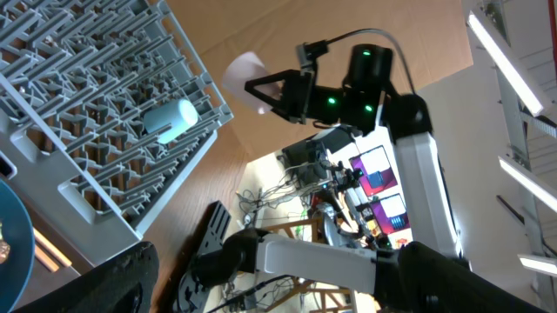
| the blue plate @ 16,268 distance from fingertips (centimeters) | 33.3 |
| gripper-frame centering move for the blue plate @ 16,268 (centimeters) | left: 26.5; down: 15.2 |
